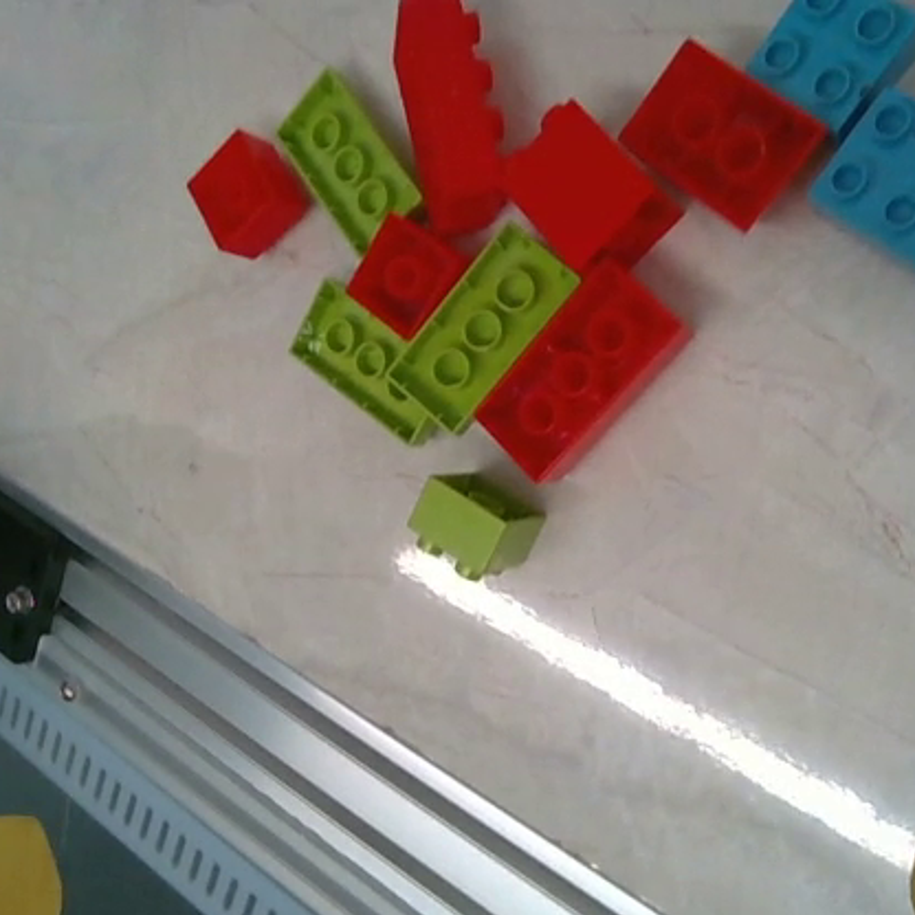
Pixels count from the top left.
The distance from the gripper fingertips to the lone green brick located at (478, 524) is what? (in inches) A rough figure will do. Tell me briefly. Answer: Close to 7 inches.
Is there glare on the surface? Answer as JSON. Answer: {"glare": true, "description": "bright diagonal streak at the lower right"}
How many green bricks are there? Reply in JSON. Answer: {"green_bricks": 4}
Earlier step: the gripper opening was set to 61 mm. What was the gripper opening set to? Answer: The gripper opening was set to 61 mm.
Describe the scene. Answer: Red, green and blue toy building bricks lie on a pale, scuffed surface, many of them upside down. A silvery metal rail runs diagonally across the lower left, with a slotted strip beside it. A yellow object is partly visible in the bottom-left corner.
